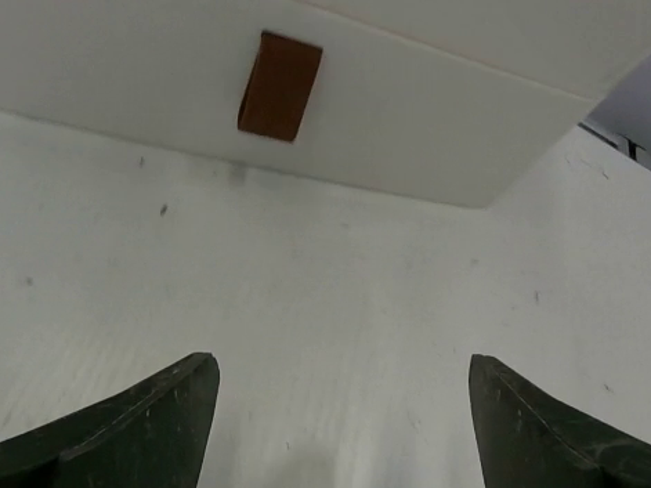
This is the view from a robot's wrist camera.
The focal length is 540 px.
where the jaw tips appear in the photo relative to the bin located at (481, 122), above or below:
below
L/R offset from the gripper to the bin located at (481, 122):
right: 5.2 cm
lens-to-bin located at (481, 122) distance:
21.0 cm
